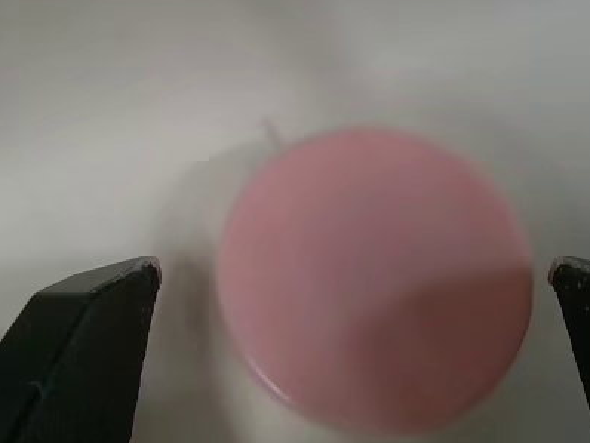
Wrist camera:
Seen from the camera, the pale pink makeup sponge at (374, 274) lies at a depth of 97 mm.
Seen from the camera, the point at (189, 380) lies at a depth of 104 mm.
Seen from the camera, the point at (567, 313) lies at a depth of 92 mm.
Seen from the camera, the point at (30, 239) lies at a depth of 117 mm.
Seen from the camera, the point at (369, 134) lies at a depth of 108 mm.
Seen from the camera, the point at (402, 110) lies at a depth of 128 mm.
